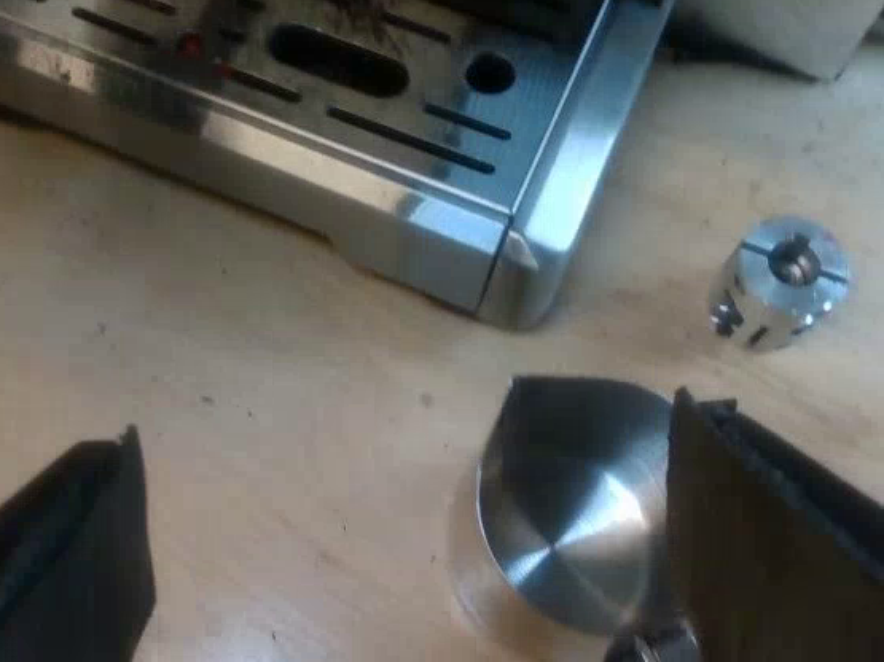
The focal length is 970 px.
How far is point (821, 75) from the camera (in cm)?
44.1
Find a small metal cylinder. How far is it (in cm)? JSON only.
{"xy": [781, 282], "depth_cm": 36.3}
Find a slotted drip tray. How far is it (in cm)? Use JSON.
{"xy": [391, 209], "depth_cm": 35.6}
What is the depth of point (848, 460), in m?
0.376
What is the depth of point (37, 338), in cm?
39.2
